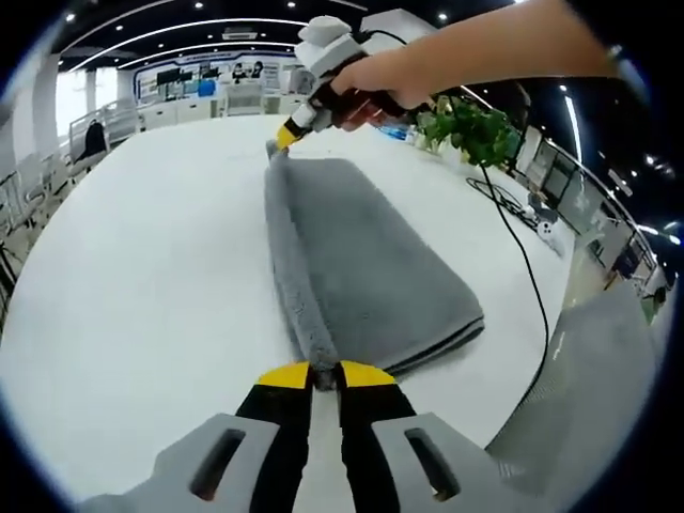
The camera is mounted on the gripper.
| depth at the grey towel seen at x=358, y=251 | 21.9 cm |
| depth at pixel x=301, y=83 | 261.3 cm |
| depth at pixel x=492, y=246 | 33.2 cm |
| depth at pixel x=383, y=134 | 89.9 cm |
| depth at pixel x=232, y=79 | 207.0 cm |
